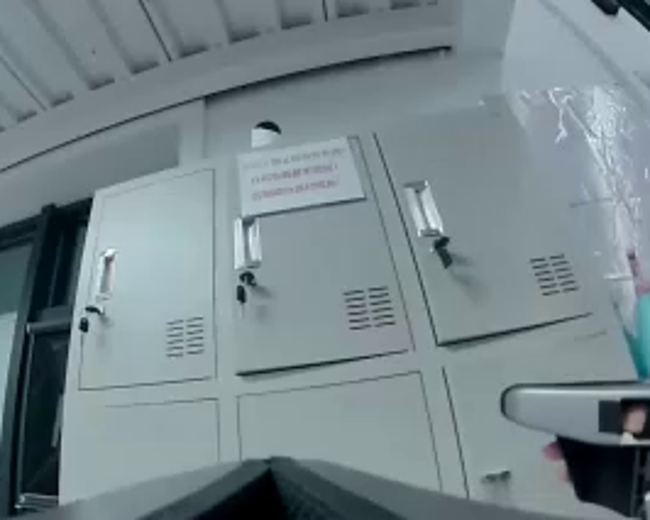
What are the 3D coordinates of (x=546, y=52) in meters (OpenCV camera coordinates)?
(1.022, -0.939, 1.487)

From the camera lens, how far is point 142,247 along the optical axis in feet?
2.10

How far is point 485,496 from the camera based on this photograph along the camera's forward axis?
1.337ft

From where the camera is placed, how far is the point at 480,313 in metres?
0.52

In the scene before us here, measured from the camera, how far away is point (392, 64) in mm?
1522

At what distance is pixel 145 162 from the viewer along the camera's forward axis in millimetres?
1628

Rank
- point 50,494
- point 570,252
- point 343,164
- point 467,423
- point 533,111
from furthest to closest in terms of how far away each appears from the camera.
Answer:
point 50,494 → point 533,111 → point 343,164 → point 570,252 → point 467,423

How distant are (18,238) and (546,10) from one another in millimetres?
3217

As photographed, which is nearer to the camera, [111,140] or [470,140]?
[470,140]

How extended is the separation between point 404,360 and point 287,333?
0.17 m

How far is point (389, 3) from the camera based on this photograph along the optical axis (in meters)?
1.48

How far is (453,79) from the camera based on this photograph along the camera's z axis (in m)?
1.44

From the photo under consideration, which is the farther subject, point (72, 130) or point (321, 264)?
point (72, 130)

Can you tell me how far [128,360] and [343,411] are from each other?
35.5 cm

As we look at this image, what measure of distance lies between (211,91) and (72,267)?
1197mm

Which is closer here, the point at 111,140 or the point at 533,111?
the point at 533,111

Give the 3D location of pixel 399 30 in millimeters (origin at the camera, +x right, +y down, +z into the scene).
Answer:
(336, -971, 1453)

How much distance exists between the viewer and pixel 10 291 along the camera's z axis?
1.64 m

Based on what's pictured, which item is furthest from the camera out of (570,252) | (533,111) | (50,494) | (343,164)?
(50,494)

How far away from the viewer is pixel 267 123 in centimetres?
79.5

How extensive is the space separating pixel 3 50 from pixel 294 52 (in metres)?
1.32

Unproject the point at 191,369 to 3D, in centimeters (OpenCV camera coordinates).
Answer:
(-20.1, 16.9, 52.2)

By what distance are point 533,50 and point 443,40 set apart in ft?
1.44
